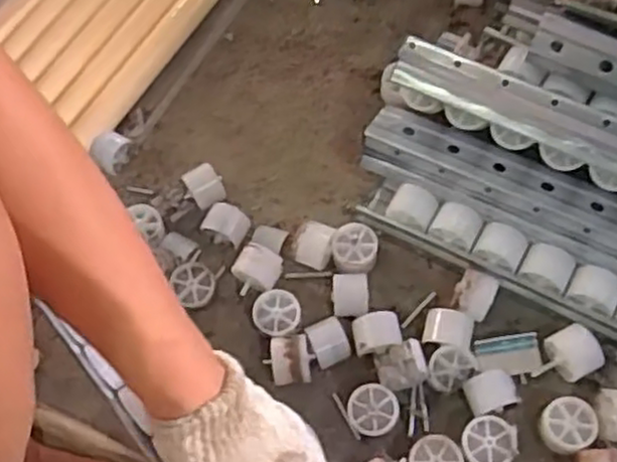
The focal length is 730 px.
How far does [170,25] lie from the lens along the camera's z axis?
2.260 ft

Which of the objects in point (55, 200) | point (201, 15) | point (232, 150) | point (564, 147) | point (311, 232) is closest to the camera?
point (55, 200)

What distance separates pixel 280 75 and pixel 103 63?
0.520 feet

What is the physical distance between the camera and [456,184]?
1.762ft

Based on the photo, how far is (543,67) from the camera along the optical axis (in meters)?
0.530

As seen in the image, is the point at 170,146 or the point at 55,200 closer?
the point at 55,200

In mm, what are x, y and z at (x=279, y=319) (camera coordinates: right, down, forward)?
(-22, 66, 539)

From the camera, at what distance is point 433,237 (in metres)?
0.543

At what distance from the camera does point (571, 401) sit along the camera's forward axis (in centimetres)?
49.7

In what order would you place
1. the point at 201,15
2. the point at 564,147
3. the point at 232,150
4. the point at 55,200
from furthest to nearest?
1. the point at 201,15
2. the point at 232,150
3. the point at 564,147
4. the point at 55,200

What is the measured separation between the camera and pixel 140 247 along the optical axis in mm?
370

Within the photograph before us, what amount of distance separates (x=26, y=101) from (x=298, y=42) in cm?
38.7

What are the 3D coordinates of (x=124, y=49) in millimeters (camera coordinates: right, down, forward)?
(-168, -165, 667)

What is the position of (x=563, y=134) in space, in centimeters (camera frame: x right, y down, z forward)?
(17.3, -6.6, 49.4)

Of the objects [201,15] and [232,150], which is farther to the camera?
[201,15]

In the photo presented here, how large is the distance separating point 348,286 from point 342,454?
0.122 meters

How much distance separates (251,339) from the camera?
560mm

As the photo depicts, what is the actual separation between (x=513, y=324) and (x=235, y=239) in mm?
225

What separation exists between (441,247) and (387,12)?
0.827ft

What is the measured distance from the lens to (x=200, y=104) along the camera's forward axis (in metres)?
0.654

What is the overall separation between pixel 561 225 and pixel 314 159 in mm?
211

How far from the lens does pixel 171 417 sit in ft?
1.217

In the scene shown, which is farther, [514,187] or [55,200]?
[514,187]
